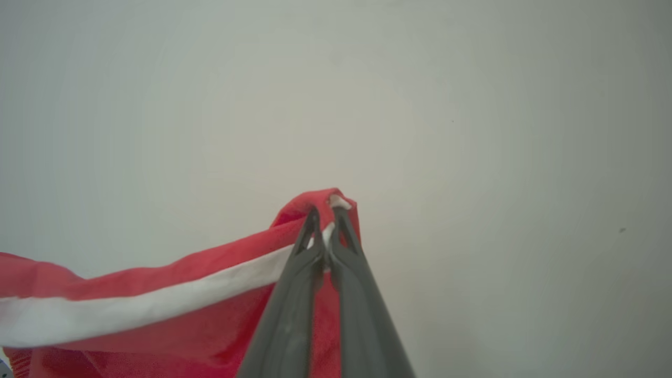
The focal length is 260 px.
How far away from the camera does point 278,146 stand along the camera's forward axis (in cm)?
44.8

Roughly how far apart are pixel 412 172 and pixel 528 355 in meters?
0.318

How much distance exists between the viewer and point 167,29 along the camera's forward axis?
44.8cm

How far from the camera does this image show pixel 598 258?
302 mm

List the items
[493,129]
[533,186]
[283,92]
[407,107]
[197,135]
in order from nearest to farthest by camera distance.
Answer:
[533,186] → [493,129] → [407,107] → [283,92] → [197,135]

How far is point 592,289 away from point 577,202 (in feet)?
0.392

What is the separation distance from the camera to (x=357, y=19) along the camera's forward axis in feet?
1.311

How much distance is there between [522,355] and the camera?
1.201 feet

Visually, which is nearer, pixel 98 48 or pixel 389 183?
pixel 389 183

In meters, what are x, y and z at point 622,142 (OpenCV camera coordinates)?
(0.307, -0.073, 0.263)

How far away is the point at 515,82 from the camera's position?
1.171 feet

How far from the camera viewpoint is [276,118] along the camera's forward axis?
44.1 centimetres

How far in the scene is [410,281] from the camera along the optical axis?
0.382m

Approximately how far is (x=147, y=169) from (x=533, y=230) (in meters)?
0.656

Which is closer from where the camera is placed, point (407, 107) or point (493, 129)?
point (493, 129)

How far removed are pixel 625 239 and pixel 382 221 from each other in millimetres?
287

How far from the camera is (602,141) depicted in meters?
0.271

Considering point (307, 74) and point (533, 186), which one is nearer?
point (533, 186)

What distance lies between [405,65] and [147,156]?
504 mm

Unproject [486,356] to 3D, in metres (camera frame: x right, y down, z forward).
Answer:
(0.226, 0.223, 0.383)

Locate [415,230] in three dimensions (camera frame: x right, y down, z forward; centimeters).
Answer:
(10.7, 2.9, 35.7)

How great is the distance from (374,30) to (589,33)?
0.295 metres

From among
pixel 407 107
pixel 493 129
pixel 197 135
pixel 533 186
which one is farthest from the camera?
pixel 197 135
